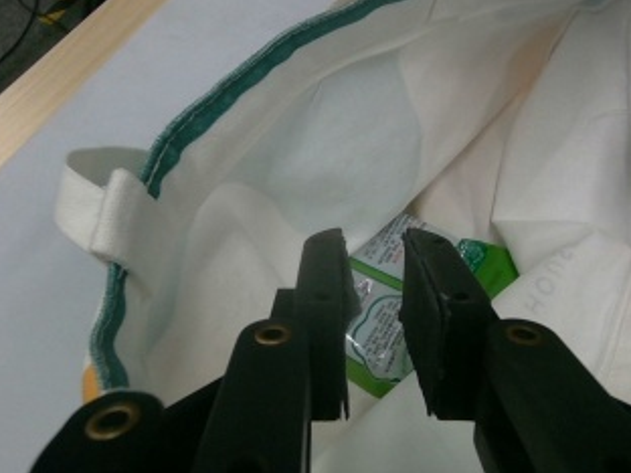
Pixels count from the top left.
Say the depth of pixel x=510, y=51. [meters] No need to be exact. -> About 0.26 m.
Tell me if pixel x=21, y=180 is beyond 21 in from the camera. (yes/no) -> No
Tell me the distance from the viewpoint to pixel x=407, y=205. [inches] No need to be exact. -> About 10 in.
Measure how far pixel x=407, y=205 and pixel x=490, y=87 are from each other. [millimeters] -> Around 96 mm, point to point.
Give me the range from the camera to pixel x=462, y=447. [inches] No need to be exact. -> Around 8 in.
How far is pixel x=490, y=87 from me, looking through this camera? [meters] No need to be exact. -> About 0.28 m.
